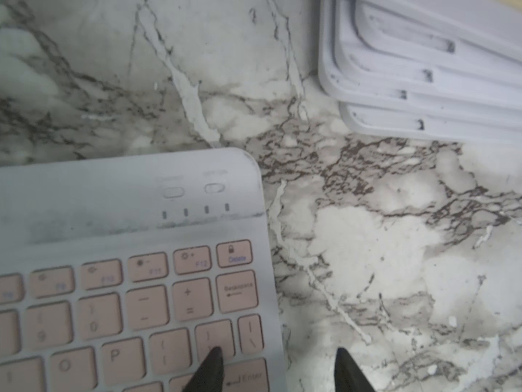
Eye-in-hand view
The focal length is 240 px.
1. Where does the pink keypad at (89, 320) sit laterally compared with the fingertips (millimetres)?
Left by 66 millimeters
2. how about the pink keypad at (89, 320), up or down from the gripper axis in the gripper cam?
Up
